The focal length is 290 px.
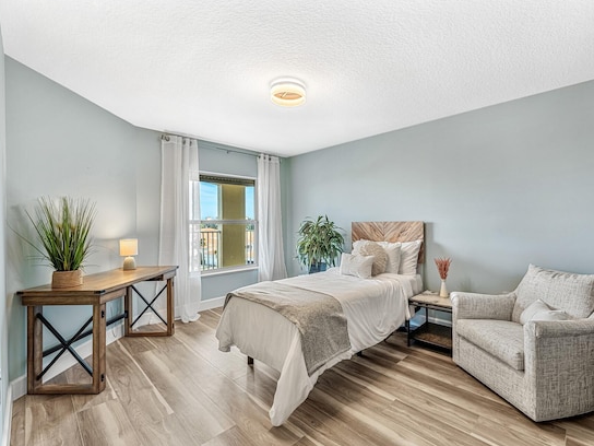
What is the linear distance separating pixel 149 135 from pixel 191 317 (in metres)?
2.46

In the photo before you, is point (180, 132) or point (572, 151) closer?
point (572, 151)

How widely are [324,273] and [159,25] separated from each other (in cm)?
270

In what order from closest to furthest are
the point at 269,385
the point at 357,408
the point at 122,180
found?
the point at 357,408 < the point at 269,385 < the point at 122,180

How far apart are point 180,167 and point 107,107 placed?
106 cm

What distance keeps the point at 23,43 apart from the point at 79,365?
2.65m

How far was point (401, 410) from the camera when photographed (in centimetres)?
196

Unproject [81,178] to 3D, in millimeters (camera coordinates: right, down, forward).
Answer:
(-2080, -428, 2966)

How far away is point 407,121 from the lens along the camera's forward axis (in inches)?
137

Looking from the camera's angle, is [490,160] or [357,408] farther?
[490,160]

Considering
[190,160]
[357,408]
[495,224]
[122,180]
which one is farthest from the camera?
[190,160]

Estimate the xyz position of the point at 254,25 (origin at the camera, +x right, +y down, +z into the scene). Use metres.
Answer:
(-0.25, -1.21, 1.82)

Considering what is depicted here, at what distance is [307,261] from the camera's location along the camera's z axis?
453 cm

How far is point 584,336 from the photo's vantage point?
175 centimetres

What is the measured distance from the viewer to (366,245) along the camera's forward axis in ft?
11.6

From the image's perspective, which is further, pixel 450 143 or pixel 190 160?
pixel 190 160

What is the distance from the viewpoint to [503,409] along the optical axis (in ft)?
6.25

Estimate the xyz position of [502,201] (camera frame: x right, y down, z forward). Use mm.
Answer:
(2146, -221, 2878)

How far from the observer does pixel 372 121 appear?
350 centimetres

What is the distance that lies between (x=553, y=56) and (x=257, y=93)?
7.79 ft

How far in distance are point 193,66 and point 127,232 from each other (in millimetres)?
2212

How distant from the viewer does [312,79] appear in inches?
96.2

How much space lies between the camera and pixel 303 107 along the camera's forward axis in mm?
3088
